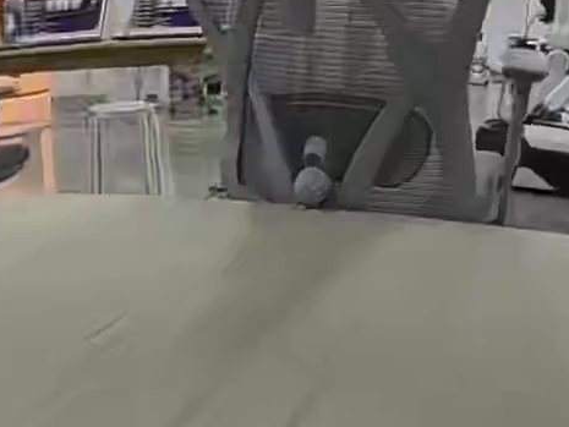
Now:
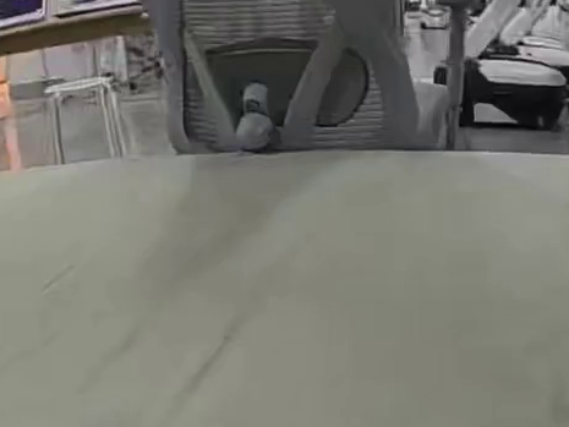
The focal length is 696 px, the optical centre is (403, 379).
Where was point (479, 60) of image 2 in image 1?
[524, 126]
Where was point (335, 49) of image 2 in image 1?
[402, 110]
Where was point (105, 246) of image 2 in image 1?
[157, 295]
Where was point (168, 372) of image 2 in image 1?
out of view
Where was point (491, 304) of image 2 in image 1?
[562, 409]
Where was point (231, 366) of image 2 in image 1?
out of view
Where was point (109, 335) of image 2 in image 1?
[164, 402]
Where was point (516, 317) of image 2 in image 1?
out of view
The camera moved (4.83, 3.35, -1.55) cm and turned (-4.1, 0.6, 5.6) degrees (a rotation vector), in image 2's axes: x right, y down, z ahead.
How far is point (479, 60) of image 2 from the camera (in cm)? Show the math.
Match in image 1: (524, 126)
Lens distortion: too large to triangulate
Estimated depth ≈ 345.8 cm
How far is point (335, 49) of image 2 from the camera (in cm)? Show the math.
Match in image 1: (402, 110)
Lens distortion: too large to triangulate
Estimated depth ≈ 101.0 cm
